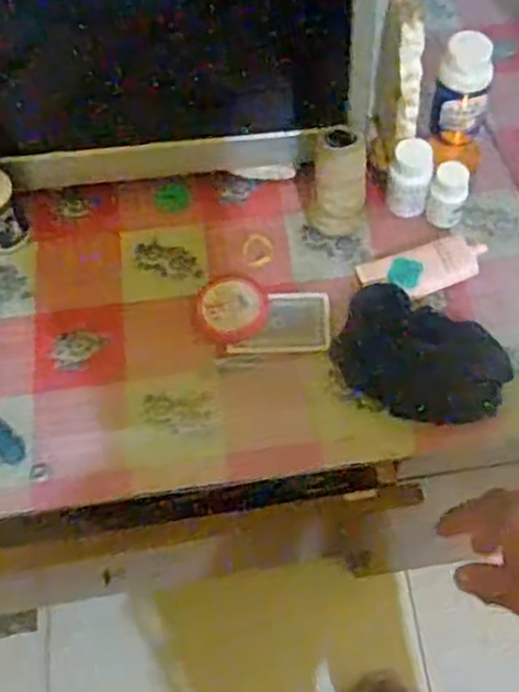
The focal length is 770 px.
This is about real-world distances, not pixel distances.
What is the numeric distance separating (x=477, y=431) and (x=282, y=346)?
0.575 feet

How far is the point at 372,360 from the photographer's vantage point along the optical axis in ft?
2.08

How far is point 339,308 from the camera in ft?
2.15

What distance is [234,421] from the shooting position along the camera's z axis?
24.59 inches

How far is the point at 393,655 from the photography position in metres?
1.30

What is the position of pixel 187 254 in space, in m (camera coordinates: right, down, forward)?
(-0.062, -0.082, 0.697)

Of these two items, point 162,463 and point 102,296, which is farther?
point 102,296

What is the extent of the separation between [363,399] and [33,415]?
265 mm

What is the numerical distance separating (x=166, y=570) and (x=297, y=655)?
26.9 cm

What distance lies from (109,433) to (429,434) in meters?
0.26

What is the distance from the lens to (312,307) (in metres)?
0.66

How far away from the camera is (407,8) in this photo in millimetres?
609

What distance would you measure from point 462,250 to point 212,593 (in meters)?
0.92

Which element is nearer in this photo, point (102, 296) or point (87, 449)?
point (87, 449)

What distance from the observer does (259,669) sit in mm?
1331

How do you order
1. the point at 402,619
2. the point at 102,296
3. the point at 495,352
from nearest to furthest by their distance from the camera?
the point at 495,352
the point at 102,296
the point at 402,619

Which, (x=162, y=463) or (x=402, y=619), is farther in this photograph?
(x=402, y=619)

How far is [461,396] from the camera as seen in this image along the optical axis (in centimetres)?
61.3

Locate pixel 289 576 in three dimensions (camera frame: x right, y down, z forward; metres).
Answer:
(0.058, 0.405, 1.363)

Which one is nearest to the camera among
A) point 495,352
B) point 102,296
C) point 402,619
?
point 495,352

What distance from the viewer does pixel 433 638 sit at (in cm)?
130.0

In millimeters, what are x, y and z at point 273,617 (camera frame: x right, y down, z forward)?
(31, 470, 1345)

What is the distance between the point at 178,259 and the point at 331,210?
145 mm
